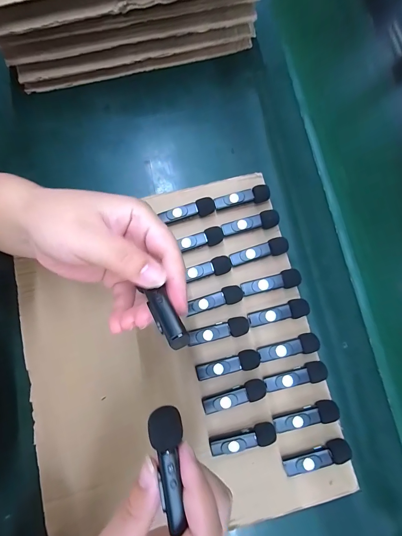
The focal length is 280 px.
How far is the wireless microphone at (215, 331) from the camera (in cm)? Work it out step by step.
Edge pixels: (189, 336), (249, 324)
Actual size across the line of sight ≈ 6.4 cm
Size in pixels = √((249 - 189)² + (336 - 324)²) = 61 px
Depth = focal length · actual size / size in pixels = 280 · 6.4 / 61 = 29.4 cm
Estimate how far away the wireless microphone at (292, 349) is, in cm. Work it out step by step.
Edge pixels: (258, 352), (319, 341)
Actual size across the line of sight ≈ 6.4 cm
Size in pixels = √((319 - 258)² + (352 - 341)²) = 62 px
Depth = focal length · actual size / size in pixels = 280 · 6.4 / 62 = 28.9 cm
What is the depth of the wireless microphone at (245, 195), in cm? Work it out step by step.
Edge pixels: (215, 205), (270, 191)
Actual size across the line of sight ≈ 6.5 cm
Size in pixels = √((270 - 215)² + (205 - 191)²) = 57 px
Depth = focal length · actual size / size in pixels = 280 · 6.5 / 57 = 31.9 cm
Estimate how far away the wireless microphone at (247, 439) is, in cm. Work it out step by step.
Edge pixels: (210, 448), (276, 431)
Actual size across the line of sight ≈ 6.6 cm
Size in pixels = √((276 - 210)² + (448 - 431)²) = 68 px
Depth = focal length · actual size / size in pixels = 280 · 6.6 / 68 = 27.2 cm
